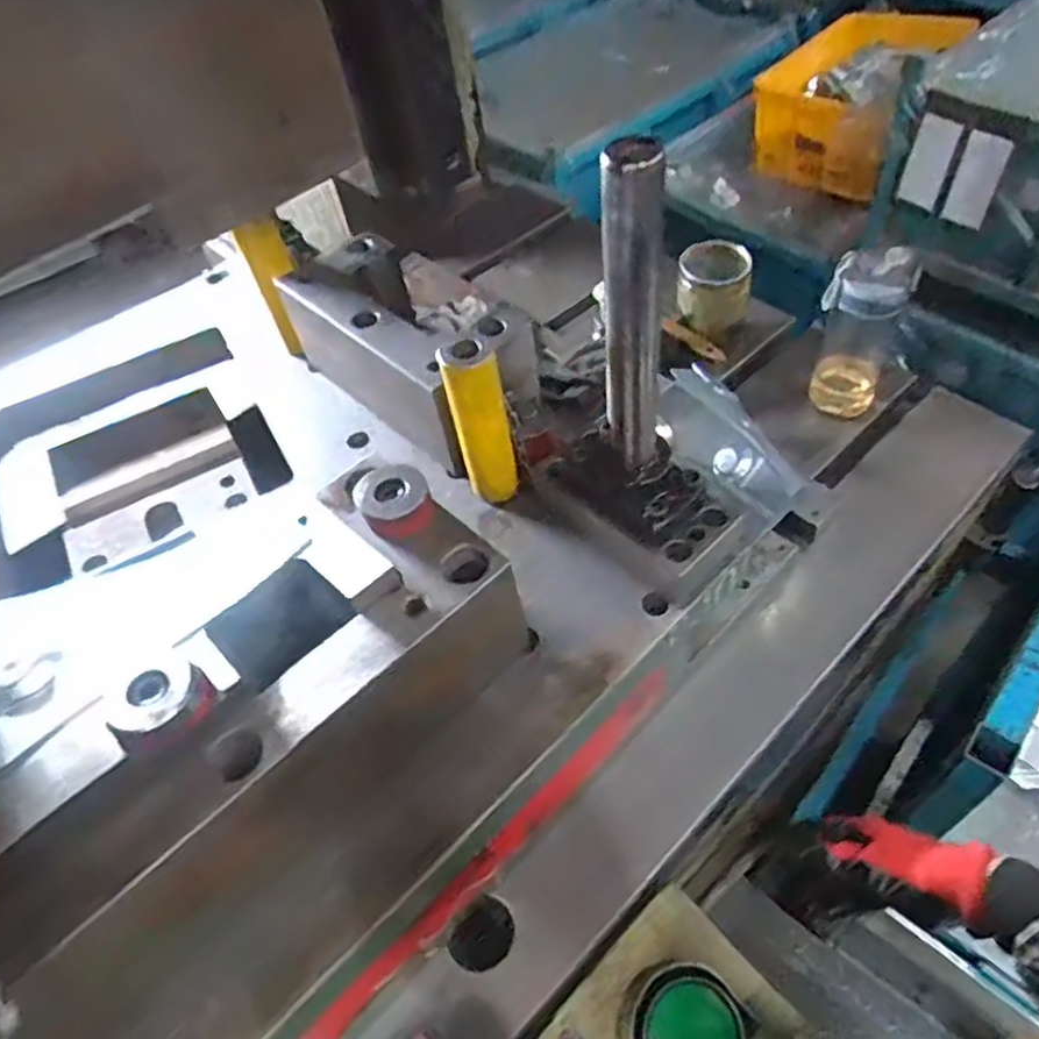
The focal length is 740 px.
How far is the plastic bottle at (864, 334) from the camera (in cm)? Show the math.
Edges: (893, 246), (830, 417)
Real size ≈ 19.5 cm
Size in the image = √((893 − 830)² + (417 − 246)²) = 182 px
Depth = focal length × real size / size in the image = 740 × 19.5 / 182 = 79.3 cm
